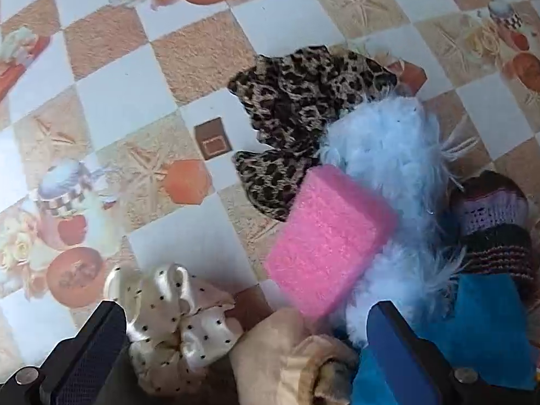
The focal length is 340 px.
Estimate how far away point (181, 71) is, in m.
0.22
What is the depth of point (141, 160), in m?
0.22
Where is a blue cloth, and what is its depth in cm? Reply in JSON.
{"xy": [487, 335], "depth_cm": 9.8}
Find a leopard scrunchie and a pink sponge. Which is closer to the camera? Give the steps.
Leopard scrunchie: pixel (298, 104), depth ≈ 17.2 cm
Pink sponge: pixel (328, 239), depth ≈ 14.9 cm
Compare the depths: 14.9 < 17.2
Answer: pink sponge
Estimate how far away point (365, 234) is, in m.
0.14
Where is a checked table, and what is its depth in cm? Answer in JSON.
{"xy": [122, 39], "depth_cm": 22.5}
